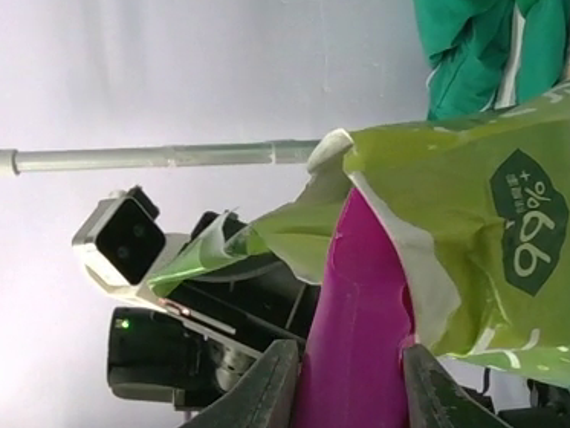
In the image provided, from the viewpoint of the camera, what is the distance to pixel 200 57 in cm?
77.6

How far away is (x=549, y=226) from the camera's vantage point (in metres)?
0.18

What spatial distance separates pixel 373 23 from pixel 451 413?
0.71 meters

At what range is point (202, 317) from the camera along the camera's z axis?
1.277 feet

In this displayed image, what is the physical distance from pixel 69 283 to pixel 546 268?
79.7 centimetres

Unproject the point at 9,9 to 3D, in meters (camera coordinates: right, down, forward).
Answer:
(-0.293, -0.218, 0.765)

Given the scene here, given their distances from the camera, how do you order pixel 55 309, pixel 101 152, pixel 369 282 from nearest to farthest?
pixel 369 282, pixel 101 152, pixel 55 309

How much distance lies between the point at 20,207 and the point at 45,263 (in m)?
0.08

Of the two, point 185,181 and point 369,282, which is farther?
point 185,181

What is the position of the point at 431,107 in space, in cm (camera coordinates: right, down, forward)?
(15.9, -11.3, 70.8)

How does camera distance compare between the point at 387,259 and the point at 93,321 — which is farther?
the point at 93,321

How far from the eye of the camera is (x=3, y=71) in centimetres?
79.0

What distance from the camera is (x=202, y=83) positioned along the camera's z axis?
786 mm

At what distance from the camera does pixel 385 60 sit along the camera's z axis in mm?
768

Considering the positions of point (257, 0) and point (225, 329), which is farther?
point (257, 0)

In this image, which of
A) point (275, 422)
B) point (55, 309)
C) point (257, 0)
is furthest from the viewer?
point (55, 309)

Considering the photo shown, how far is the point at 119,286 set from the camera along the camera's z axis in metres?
0.41

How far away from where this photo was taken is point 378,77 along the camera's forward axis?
0.78 m

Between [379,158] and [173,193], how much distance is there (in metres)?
0.68

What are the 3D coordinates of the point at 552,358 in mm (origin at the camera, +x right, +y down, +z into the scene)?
(77, 41, 181)

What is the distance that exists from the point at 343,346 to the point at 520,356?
0.08 m

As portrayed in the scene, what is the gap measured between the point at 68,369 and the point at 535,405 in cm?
63.9

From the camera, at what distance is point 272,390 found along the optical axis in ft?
0.35
